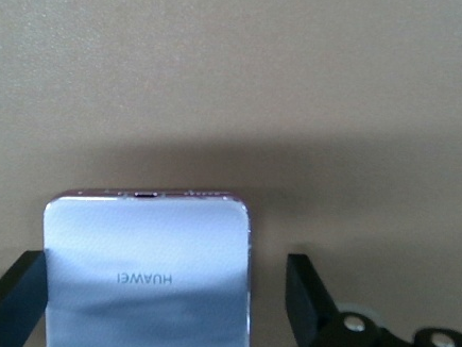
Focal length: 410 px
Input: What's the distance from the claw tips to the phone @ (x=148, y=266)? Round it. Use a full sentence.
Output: The Euclidean distance from the gripper fingertips to the phone @ (x=148, y=266) is 2 cm.
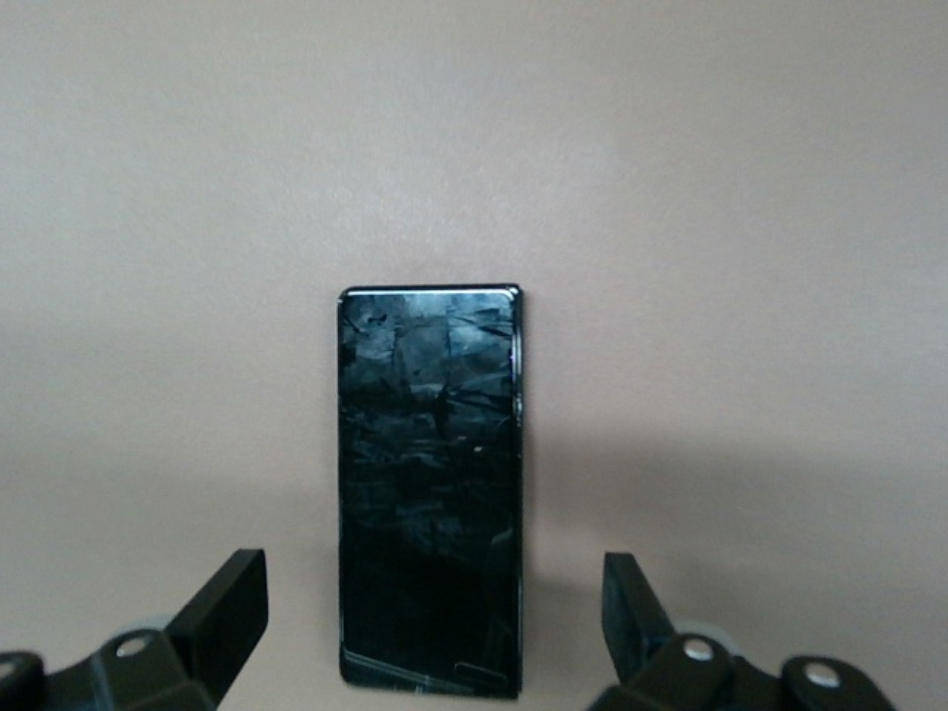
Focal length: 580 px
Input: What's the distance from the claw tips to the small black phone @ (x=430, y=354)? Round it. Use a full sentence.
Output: The Euclidean distance from the gripper fingertips to the small black phone @ (x=430, y=354) is 8 cm.
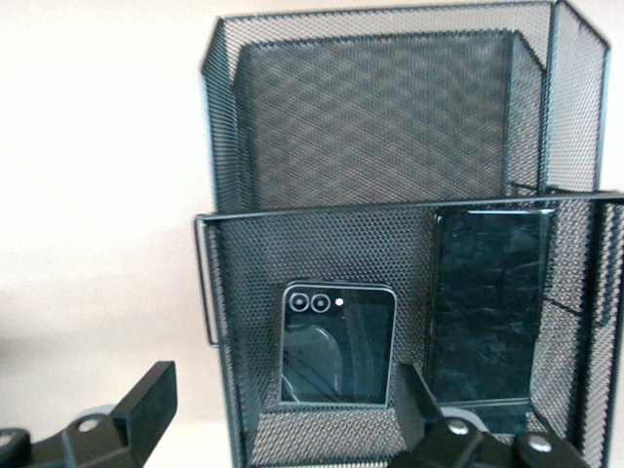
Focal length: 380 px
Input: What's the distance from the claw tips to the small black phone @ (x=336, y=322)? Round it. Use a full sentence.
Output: The Euclidean distance from the gripper fingertips to the small black phone @ (x=336, y=322) is 8 cm.
